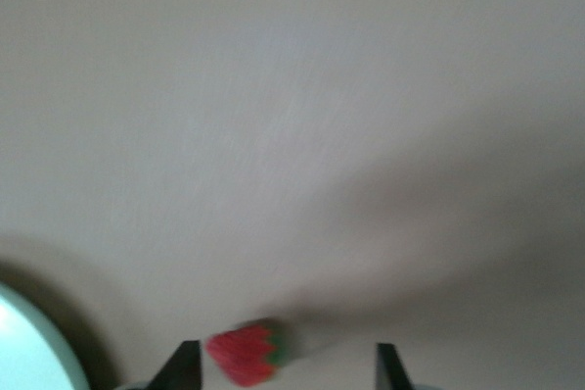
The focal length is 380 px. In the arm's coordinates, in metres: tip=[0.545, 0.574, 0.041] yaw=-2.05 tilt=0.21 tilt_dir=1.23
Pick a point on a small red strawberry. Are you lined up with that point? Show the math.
Small red strawberry: pixel (245, 354)
Spot straight below the gripper: (310, 317)
Error right in the image ≈ -0.026 m
Error up in the image ≈ -0.007 m
Image right, in the arm's axes = (cos(yaw), sin(yaw)) = (cos(-2.05), sin(-2.05)) = (-0.461, -0.887)
Image up, in the arm's axes = (-sin(yaw), cos(yaw)) = (0.887, -0.461)
Move = error right × image right + error up × image up = -0.026 × (-0.461, -0.887) + (-0.007) × (0.887, -0.461) = (0.006, 0.026) m
Target = tip + move = (0.545, 0.574) + (0.006, 0.026) = (0.551, 0.600) m
Distance to move = √(0.006² + 0.026²) = 0.027 m
Lined up (within 0.02 m)? 0.027 ≥ 0.02, so no
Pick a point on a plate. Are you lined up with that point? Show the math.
Plate: pixel (22, 360)
Spot straight below the gripper: (310, 317)
Error right in the image ≈ -0.181 m
Error up in the image ≈ -0.035 m
Image right, in the arm's axes = (cos(yaw), sin(yaw)) = (cos(-2.05), sin(-2.05)) = (-0.461, -0.887)
Image up, in the arm's axes = (-sin(yaw), cos(yaw)) = (0.887, -0.461)
Move = error right × image right + error up × image up = -0.181 × (-0.461, -0.887) + (-0.035) × (0.887, -0.461) = (0.052, 0.177) m
Target = tip + move = (0.545, 0.574) + (0.052, 0.177) = (0.597, 0.751) m
Distance to move = √(0.052² + 0.177²) = 0.184 m
Lined up (within 0.02 m)? 0.184 ≥ 0.02, so no
